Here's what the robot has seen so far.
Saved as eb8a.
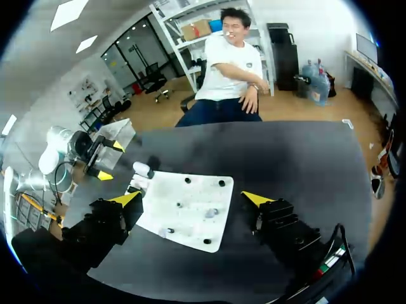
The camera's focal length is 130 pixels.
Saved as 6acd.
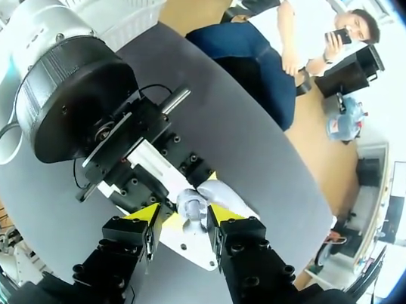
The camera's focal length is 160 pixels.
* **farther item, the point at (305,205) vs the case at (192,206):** the point at (305,205)
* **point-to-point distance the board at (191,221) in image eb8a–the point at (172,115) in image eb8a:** 214.1 centimetres
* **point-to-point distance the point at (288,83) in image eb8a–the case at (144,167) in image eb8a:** 211.3 centimetres
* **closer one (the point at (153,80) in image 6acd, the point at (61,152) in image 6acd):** the point at (61,152) in image 6acd
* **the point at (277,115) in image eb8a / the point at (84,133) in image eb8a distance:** 168.1 centimetres
